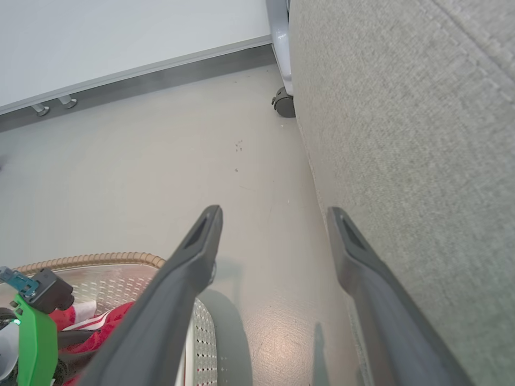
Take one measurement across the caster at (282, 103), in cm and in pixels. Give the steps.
Actual size ≈ 5.7 cm
Endpoints: (280, 88), (284, 117)
Apparent size = √((284 - 280)² + (117 - 88)²) = 29 px
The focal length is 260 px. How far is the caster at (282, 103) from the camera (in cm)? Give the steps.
Distance = focal length · actual size / apparent size = 260 · 5.7 / 29 = 51.1 cm
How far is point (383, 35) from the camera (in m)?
0.131
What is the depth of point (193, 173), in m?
0.514
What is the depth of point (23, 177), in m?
0.602
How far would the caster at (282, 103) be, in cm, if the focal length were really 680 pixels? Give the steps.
Distance = focal length · actual size / apparent size = 680 · 5.7 / 29 = 133.7 cm
